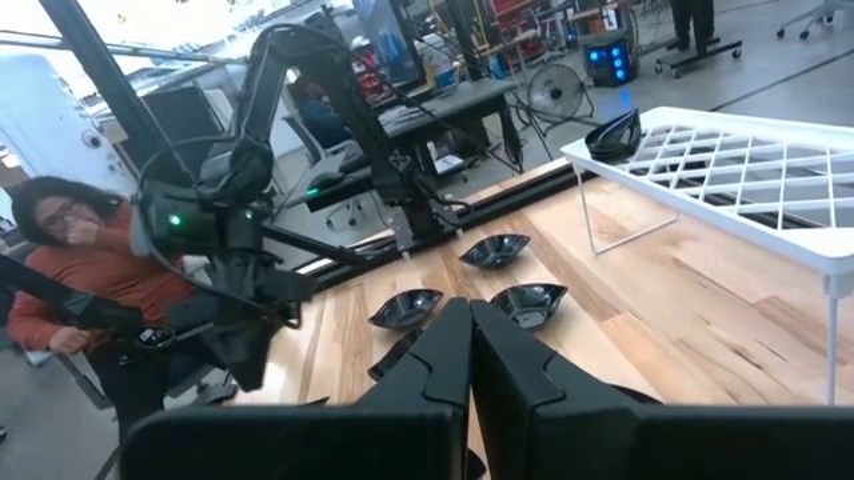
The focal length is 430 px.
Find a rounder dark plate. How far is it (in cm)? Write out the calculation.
Position in the image: (494, 252)
Endpoints: (461, 254), (523, 249)
Apparent span = √((523 - 461)² + (254 - 249)²) = 62 px
Physical span ≈ 10.0 cm
Distance from the camera = focal length × physical span / apparent span = 430 × 10.0 / 62 = 69.4 cm
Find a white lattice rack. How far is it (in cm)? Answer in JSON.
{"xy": [754, 174], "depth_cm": 33.6}
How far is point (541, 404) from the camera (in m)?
0.059
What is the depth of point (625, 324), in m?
0.442
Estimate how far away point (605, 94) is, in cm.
396.2
